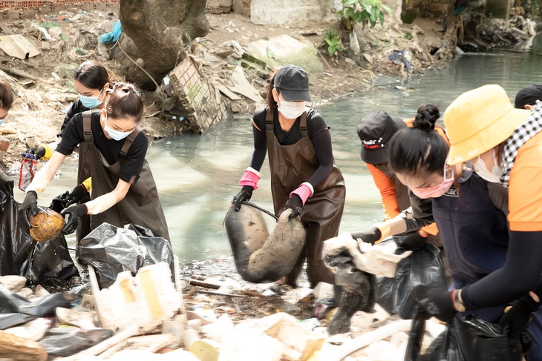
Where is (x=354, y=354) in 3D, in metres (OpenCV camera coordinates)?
(0.37, 0.77, 2.81)

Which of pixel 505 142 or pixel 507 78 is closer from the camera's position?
pixel 505 142

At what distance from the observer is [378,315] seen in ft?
11.6

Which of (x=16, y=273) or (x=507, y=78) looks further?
(x=507, y=78)

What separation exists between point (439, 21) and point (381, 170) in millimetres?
18498

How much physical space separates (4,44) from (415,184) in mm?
8869

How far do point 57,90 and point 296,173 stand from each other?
6.11 m

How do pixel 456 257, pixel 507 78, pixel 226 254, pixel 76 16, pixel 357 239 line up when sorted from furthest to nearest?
pixel 507 78
pixel 76 16
pixel 226 254
pixel 357 239
pixel 456 257

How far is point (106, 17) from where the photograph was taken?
1239 cm

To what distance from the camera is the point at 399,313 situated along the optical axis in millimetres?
3463

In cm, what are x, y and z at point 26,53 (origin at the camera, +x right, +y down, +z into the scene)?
(-380, -198, 987)

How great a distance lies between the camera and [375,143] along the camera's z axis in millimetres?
3840

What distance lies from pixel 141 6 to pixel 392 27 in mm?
10660

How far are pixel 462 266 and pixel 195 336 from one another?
1.51 m

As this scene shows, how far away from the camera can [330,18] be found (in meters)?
16.1

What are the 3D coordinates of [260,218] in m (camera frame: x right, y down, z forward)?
(-0.07, 0.27, 4.45)

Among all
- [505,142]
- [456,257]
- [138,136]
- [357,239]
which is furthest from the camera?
[138,136]

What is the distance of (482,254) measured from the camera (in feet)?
8.21

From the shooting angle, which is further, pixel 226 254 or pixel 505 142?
pixel 226 254

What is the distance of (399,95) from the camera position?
44.4ft

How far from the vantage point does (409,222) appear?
334 centimetres

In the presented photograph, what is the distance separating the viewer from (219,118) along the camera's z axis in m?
10.5

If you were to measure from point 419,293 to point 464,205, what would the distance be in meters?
0.69
